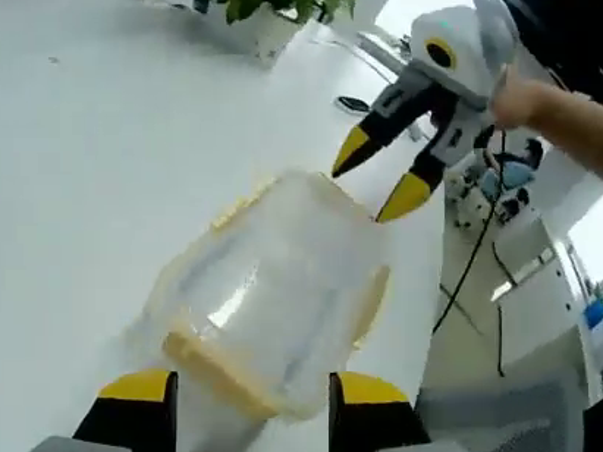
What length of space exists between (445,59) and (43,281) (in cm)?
32.6

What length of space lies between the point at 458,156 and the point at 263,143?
24.7 centimetres

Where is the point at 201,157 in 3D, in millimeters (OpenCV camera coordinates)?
(-103, -72, 308)

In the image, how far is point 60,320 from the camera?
14.7 cm

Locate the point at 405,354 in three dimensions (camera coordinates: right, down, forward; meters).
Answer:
(0.114, 0.134, 0.298)

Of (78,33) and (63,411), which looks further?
(78,33)

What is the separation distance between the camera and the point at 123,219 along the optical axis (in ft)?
0.713

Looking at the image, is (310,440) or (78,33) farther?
(78,33)

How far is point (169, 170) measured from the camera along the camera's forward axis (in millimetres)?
274

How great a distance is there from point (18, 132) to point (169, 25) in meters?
0.455

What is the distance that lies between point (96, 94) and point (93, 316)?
0.879ft

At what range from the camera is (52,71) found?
26.6 centimetres

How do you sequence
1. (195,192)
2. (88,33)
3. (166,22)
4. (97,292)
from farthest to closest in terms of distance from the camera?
(166,22) → (88,33) → (195,192) → (97,292)

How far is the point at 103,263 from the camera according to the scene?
0.615 ft

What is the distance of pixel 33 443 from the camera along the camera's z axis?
0.090m

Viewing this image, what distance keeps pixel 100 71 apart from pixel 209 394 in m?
0.404

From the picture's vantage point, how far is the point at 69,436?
10.8cm

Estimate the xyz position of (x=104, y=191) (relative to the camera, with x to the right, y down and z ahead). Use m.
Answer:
(-0.163, -0.030, 0.221)

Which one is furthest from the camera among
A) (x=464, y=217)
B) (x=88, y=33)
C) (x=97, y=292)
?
(x=464, y=217)

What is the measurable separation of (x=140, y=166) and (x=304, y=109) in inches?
13.41

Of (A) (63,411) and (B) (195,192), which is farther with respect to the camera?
(B) (195,192)

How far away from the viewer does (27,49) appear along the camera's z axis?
0.264 meters

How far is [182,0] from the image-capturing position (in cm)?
68.6
